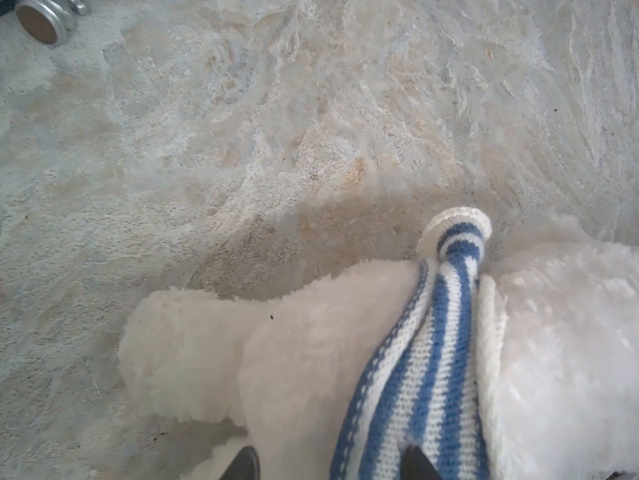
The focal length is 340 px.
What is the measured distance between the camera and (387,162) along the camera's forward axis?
31.2 cm

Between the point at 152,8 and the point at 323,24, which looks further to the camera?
the point at 323,24

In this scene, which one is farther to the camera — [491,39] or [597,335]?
[491,39]

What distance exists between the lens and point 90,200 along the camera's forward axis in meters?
0.24

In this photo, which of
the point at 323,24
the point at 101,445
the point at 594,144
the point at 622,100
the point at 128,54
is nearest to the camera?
the point at 101,445

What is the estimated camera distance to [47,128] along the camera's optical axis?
249 mm

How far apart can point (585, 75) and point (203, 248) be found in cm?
49.0

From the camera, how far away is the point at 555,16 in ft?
1.45

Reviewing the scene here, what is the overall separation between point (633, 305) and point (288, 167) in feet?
0.76

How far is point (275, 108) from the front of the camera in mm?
300

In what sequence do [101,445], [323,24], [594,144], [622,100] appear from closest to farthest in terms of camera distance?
[101,445], [323,24], [594,144], [622,100]

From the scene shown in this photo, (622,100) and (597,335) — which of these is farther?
(622,100)

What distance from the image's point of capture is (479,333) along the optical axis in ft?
0.39

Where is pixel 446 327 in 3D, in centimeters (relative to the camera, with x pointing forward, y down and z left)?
(12.0, 3.1, -4.7)

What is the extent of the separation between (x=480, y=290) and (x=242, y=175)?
20.1 cm

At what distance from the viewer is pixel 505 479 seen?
9.6cm

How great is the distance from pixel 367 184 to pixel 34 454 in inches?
11.26

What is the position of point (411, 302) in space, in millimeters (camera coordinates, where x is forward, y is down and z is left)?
(130, 24, -36)

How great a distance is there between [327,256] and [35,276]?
0.20 m

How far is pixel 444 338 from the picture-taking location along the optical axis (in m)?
0.12

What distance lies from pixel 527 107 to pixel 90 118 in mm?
422

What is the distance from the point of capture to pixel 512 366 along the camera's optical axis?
11.5cm

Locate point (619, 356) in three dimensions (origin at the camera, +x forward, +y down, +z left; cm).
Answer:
(11.5, 3.9, -10.9)
